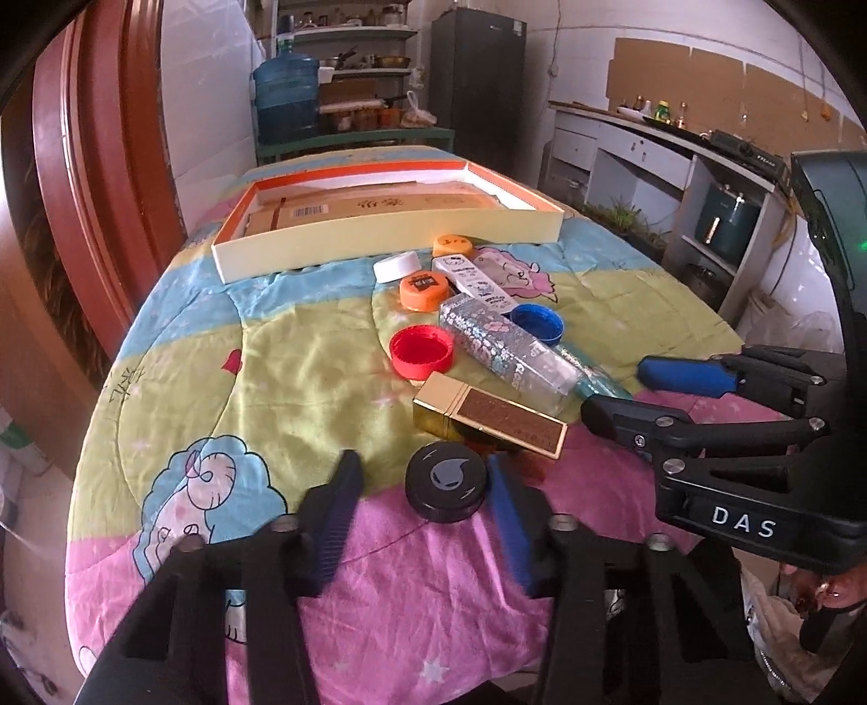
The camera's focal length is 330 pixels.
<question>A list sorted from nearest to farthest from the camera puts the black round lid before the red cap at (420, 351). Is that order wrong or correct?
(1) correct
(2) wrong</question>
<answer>1</answer>
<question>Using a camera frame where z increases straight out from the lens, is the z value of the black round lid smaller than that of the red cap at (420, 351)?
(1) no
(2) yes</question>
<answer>2</answer>
